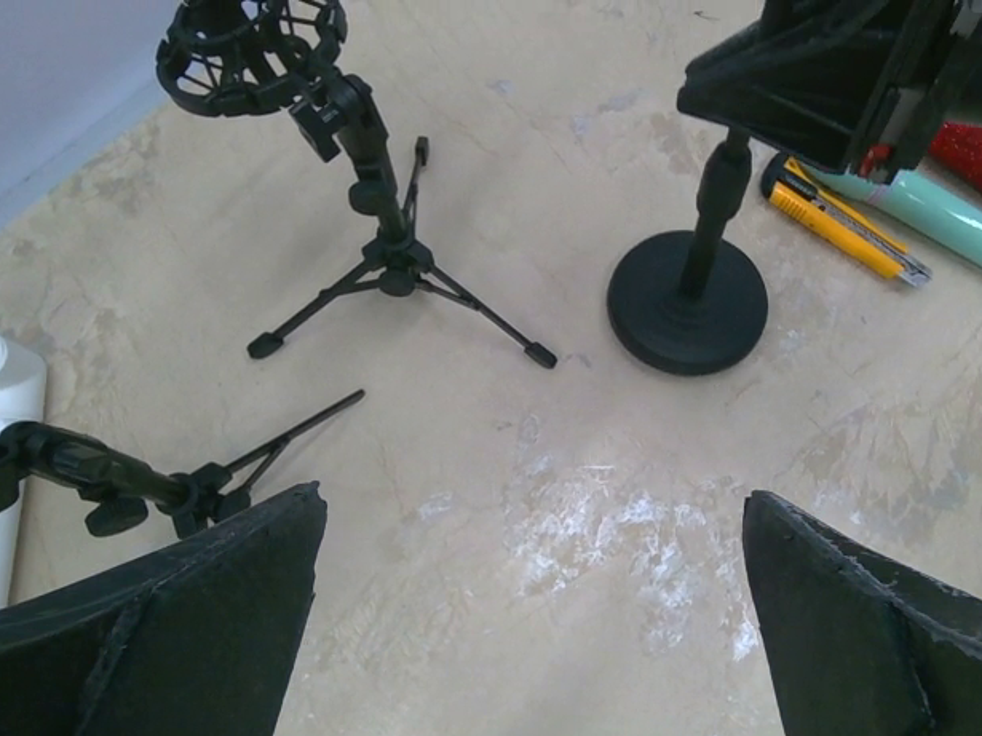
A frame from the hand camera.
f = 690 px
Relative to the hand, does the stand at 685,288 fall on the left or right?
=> Right.
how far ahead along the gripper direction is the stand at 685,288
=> 273mm.
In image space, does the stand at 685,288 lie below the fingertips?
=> No.
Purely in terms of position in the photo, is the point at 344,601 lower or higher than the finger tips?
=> Lower.
